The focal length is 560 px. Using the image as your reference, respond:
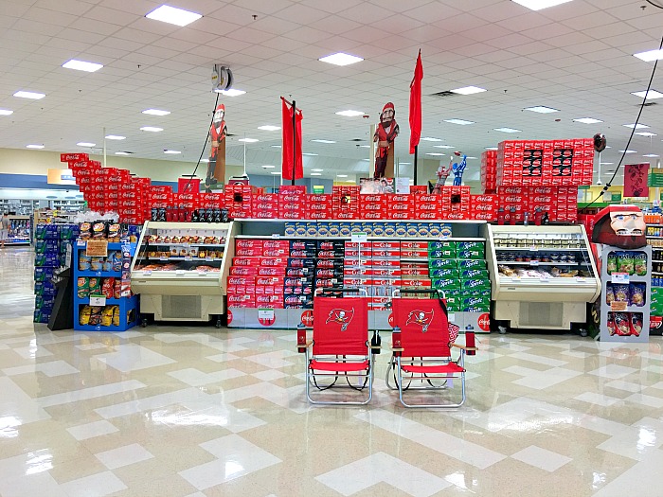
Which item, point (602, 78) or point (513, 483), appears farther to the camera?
point (602, 78)

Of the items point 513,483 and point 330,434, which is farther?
point 330,434

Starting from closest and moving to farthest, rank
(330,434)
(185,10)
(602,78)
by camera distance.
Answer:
1. (330,434)
2. (185,10)
3. (602,78)

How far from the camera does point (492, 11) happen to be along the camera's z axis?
22.6 feet

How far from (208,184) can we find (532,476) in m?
7.39

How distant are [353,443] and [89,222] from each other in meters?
6.03

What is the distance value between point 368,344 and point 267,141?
1527cm

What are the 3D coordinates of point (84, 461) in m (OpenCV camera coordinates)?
(-1.69, 1.46, 3.83)

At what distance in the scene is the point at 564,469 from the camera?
3.78 m

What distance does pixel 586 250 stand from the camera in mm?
8203

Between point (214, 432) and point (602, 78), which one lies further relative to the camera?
point (602, 78)

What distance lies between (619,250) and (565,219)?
96cm

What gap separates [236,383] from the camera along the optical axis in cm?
565

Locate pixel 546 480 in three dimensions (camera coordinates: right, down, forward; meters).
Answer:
(1.40, 1.50, 3.62)

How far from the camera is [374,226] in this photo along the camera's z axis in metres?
8.56

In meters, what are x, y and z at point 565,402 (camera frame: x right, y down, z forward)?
(2.17, 1.43, 5.18)

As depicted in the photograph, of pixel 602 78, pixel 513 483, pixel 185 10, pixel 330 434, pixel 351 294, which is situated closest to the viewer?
pixel 513 483

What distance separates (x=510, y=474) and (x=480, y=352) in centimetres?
349

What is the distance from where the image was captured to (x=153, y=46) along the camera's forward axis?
8.40m

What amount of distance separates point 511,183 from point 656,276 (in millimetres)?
4351

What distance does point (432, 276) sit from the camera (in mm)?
8266

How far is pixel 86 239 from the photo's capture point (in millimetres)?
8227

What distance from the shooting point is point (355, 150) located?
2239 cm
